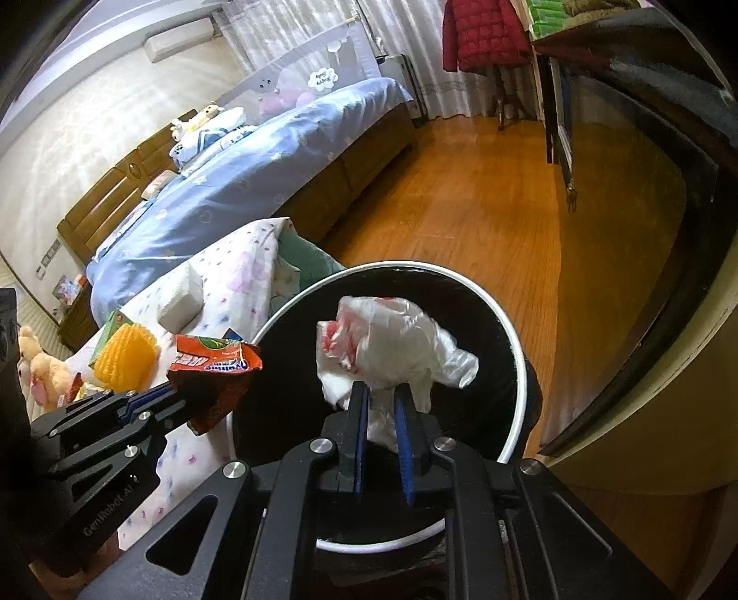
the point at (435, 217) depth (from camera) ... 1.023 m
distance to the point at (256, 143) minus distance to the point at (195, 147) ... -0.545 m
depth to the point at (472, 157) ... 1.275 m
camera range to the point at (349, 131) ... 0.999 m
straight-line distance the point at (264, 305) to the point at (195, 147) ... 1.786 m
